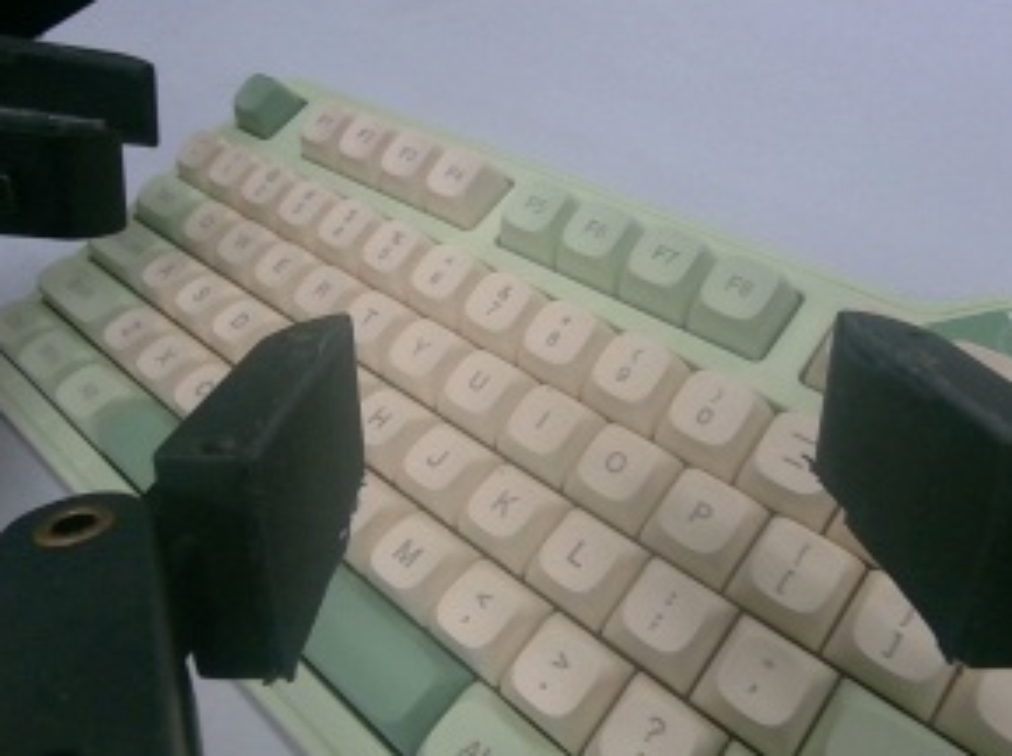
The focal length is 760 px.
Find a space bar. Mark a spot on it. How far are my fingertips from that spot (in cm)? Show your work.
Where the fingertips would meet: pixel (598, 415), depth ≈ 11.2 cm
Space bar: pixel (376, 659), depth ≈ 14.1 cm
Forward = object depth - fingertip depth = 14.1 - 11.2 = 2.9 cm
Right of the fingertips ≈ -3.9 cm
Down from the fingertips ≈ 4.7 cm
Total distance = √(forward² + right² + down²) = √(2.9² + (-3.9)² + 4.7²) = 6.8 cm
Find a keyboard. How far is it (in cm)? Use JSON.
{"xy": [614, 621], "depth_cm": 13.4}
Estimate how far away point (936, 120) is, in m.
0.231
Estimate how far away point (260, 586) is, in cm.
7.1
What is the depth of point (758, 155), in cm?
23.9
